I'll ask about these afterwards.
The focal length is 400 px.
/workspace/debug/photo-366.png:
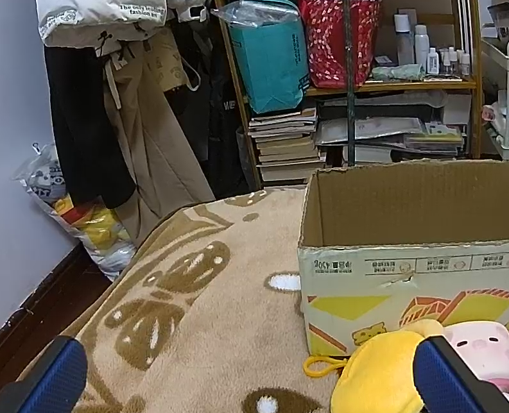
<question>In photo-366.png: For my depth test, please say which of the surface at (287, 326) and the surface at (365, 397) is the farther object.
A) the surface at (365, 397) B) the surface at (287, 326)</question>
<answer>B</answer>
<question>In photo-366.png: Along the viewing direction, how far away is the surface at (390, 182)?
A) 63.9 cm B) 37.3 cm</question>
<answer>B</answer>
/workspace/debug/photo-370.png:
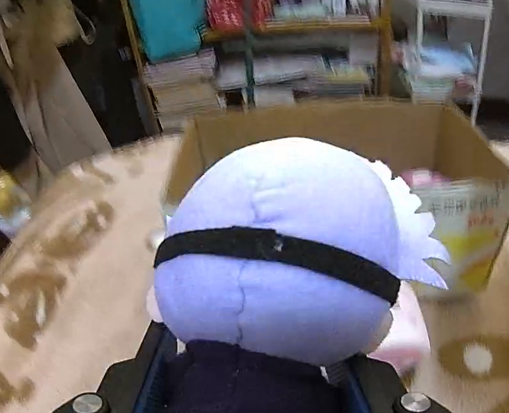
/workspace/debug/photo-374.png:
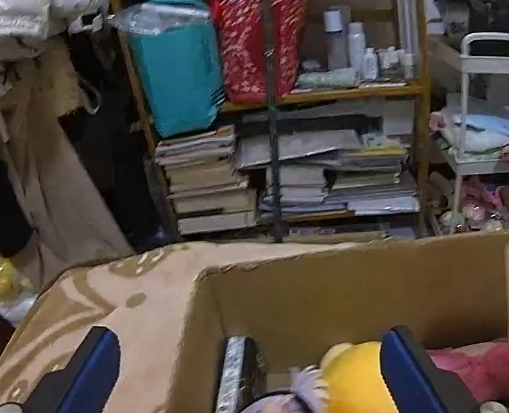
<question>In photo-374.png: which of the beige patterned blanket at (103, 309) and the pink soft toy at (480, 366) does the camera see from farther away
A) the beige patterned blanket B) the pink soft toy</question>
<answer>A</answer>
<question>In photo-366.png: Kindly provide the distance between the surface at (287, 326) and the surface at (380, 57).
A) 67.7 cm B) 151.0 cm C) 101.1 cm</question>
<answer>C</answer>
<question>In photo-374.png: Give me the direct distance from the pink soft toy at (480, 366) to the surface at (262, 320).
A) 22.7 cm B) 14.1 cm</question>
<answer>B</answer>
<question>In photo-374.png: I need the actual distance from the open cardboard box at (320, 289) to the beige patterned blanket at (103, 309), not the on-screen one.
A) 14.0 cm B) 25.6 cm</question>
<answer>B</answer>
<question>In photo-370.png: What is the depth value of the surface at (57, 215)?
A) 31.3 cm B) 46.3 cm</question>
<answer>B</answer>
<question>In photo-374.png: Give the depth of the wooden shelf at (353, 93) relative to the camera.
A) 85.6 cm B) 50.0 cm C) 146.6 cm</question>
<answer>A</answer>
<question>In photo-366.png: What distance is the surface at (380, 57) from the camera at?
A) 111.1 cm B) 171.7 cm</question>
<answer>A</answer>
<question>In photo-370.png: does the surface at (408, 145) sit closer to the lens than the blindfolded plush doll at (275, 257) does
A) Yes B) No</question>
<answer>B</answer>
